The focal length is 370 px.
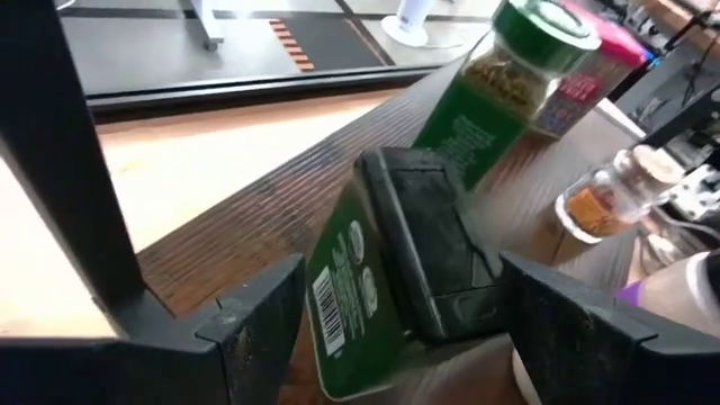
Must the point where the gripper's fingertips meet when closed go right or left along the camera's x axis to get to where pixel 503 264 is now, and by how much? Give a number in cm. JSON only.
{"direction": "right", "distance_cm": 2.9}

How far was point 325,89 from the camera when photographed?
0.397 m

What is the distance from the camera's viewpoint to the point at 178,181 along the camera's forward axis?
293 mm

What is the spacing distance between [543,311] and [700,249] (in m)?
0.527

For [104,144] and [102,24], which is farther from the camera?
[102,24]

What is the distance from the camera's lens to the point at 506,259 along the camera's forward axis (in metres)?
0.100

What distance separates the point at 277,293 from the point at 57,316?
0.717 feet

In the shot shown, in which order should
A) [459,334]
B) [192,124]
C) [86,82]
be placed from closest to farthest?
1. [459,334]
2. [192,124]
3. [86,82]

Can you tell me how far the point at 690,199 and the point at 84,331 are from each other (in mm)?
696

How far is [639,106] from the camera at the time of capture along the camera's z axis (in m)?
1.709

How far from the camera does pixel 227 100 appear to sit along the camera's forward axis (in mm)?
342

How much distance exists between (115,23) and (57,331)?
1.766m

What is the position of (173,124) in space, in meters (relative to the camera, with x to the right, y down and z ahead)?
(-0.166, -0.072, 0.318)

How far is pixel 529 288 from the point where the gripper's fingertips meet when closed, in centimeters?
3.8

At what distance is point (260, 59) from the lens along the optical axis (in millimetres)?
1665

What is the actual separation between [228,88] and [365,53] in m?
1.741

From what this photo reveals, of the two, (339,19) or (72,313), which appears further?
(339,19)

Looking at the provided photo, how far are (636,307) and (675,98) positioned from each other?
2.161m

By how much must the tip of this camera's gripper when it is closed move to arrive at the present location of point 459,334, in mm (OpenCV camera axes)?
(15, 13, -17)

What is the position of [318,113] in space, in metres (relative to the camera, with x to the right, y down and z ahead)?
(-0.046, -0.099, 0.385)

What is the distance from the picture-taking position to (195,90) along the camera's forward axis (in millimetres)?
328

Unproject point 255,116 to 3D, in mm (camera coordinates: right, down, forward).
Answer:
(-103, -87, 353)

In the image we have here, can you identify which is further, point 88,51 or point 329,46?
point 329,46

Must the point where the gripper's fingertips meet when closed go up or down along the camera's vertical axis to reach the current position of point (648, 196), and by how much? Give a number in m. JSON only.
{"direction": "up", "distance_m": 0.028}

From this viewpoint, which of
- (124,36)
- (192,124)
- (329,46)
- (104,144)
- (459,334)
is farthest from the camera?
(329,46)

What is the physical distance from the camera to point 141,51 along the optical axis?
1.466 m

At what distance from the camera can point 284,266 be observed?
0.308 feet
